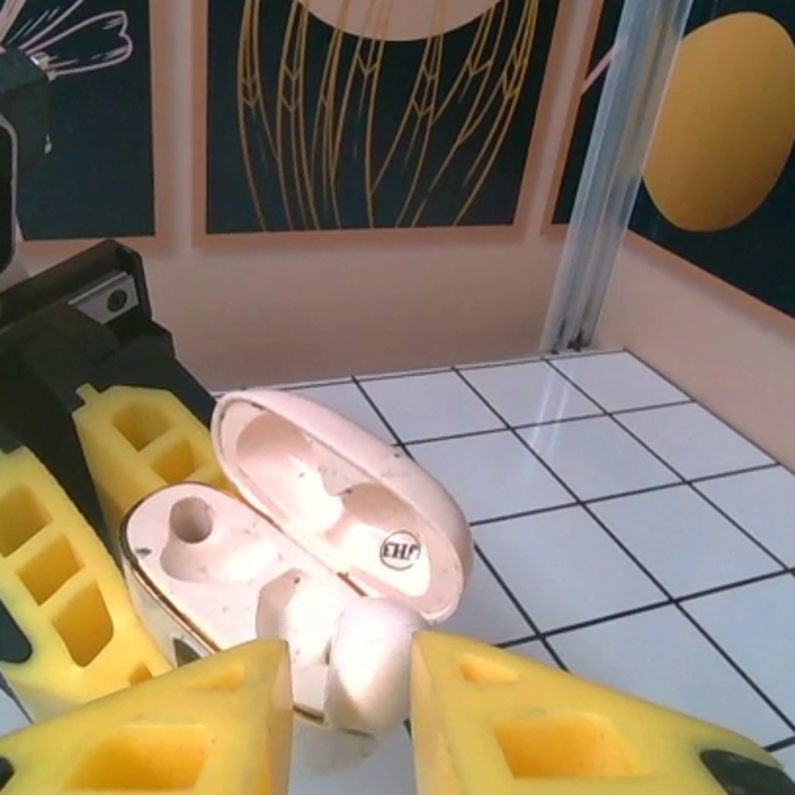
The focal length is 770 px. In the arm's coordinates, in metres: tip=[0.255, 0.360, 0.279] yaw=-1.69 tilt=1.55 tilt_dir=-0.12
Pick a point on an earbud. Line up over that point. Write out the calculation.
Earbud: pixel (367, 665)
Going straight down, the gripper lands at: (339, 736)
Offset right in the image ≈ 0.003 m
Offset up in the image ≈ 0.006 m
Image right, in the arm's axes = (cos(yaw), sin(yaw)) = (cos(-1.69), sin(-1.69)) = (-0.119, -0.993)
Image up, in the arm's axes = (-sin(yaw), cos(yaw)) = (0.993, -0.119)
Move = offset right · image right + offset up · image up = 0.003 · (-0.119, -0.993) + 0.006 · (0.993, -0.119) = (0.006, -0.004) m
Target = tip + move = (0.255, 0.360) + (0.006, -0.004) = (0.261, 0.356) m
Distance to move = √(0.006² + (-0.004)²) = 0.007 m
Lined up before the move (within 0.02 m)? 0.007 < 0.02, so yes
